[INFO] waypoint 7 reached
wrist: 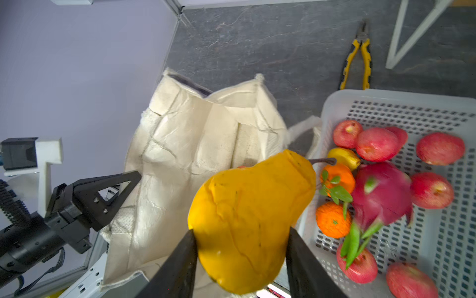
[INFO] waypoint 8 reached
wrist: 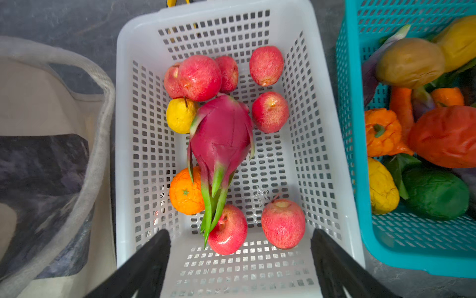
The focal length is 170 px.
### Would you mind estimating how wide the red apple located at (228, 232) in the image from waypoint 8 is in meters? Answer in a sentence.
That'd be about 0.042 meters.

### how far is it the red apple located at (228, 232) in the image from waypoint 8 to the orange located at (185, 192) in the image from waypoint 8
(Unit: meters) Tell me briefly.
roughly 0.078 meters

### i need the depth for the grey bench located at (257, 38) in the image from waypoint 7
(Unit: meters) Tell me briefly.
Roughly 0.529 meters.

